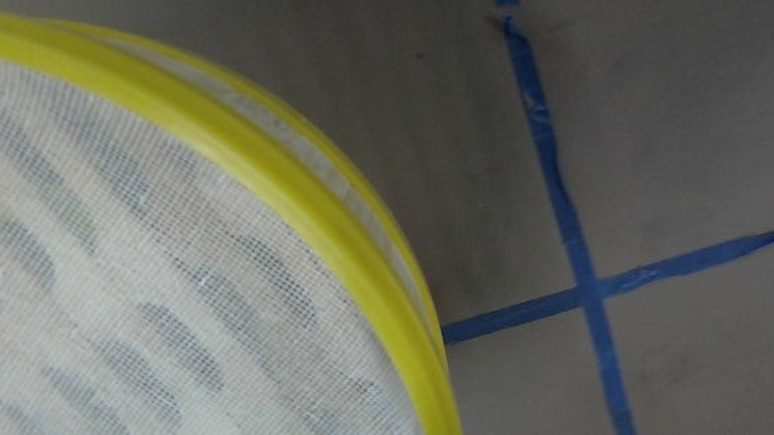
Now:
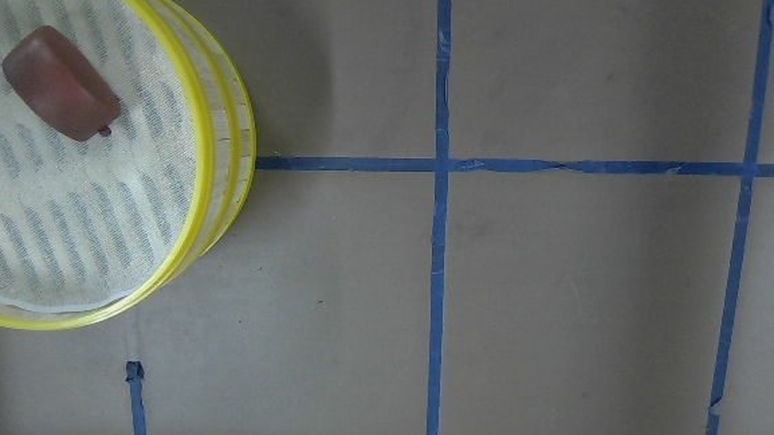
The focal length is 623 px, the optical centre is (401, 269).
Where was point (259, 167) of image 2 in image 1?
hidden
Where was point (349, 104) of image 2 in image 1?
[418, 249]
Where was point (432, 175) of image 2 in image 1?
[579, 312]
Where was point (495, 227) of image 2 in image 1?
[702, 359]
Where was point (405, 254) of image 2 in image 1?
out of view
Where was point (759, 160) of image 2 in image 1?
out of view
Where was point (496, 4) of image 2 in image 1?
[603, 22]
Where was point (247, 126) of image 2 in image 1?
hidden
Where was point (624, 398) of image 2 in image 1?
out of view
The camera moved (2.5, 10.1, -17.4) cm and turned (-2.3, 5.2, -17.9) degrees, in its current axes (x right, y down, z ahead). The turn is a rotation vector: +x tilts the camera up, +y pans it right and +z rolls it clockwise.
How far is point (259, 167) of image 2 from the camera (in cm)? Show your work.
Match in image 1: hidden, so can't triangulate
Depth by eye ≈ 47.1 cm
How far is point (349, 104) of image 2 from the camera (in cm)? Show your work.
Match in image 1: (418, 249)
Lens distortion: small
Corrected for the turn = (418, 249) rotated by (2.3, -5.2, 17.9) degrees = (372, 222)
Shift in y = 222 − 104 = 118 px
Pixels from centre = 222 − 269 = -47 px
Depth = (focal length × move down − pixels from centre × move ahead) ÷ shift = (623 × 10.1 − (-47) × (-17.4)) ÷ 118 = (6292.3 − 817.8) ÷ 118 = 5474.5 ÷ 118 = 46.4 cm
